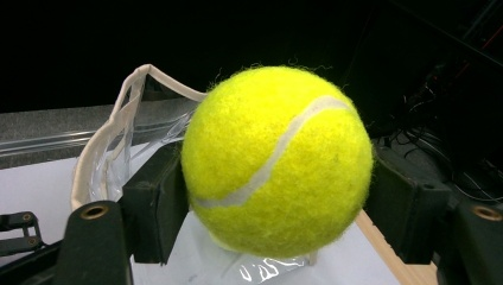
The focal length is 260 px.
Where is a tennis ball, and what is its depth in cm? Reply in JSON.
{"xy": [277, 149], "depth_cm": 6.5}
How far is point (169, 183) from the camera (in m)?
0.076
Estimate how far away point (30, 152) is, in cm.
113.0
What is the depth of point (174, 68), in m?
1.260
